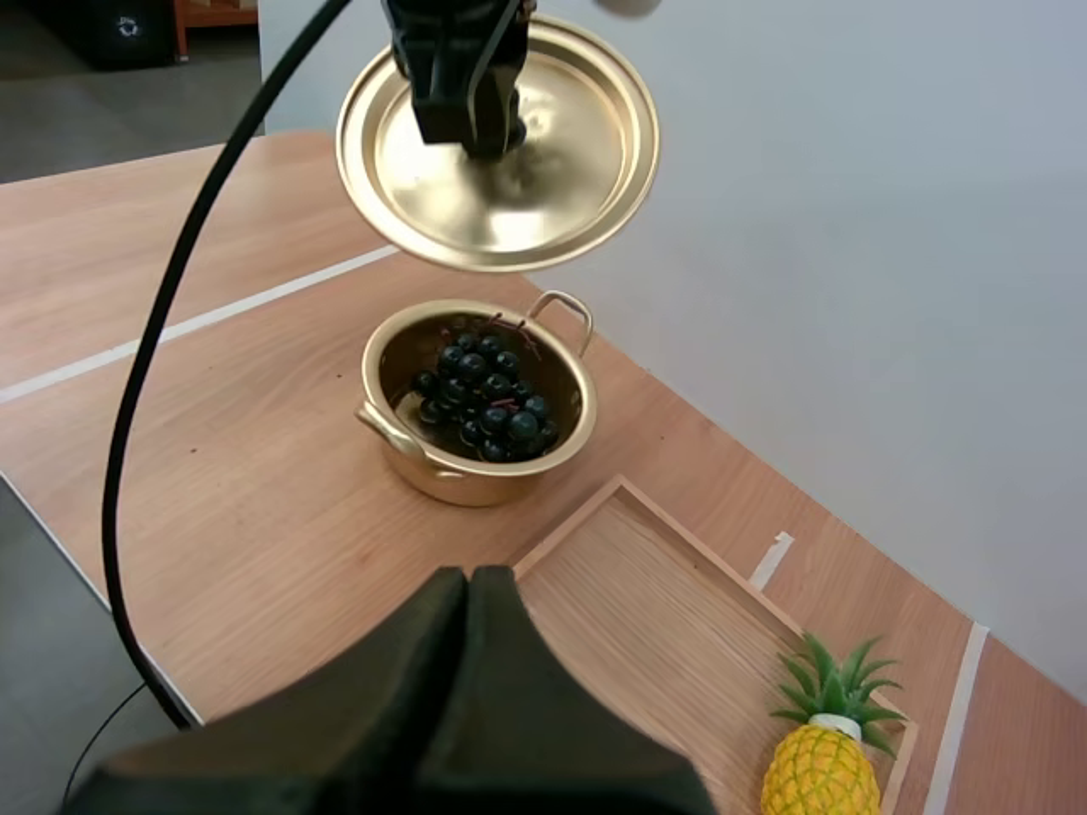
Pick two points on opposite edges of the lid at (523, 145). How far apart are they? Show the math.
Real size ≈ 17.2 cm
Endpoints: (345, 184), (655, 117)
Size in pixels = √((655 - 345)² + (184 - 117)²) = 317 px
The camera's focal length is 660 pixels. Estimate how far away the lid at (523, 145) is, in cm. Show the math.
Distance = focal length · real size / size in pixels = 660 · 17.2 / 317 = 35.8 cm
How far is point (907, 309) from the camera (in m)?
0.461
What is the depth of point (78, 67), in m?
1.885
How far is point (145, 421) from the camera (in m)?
0.439
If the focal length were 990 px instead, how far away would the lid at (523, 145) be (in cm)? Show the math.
Distance = focal length · real size / size in pixels = 990 · 17.2 / 317 = 53.7 cm
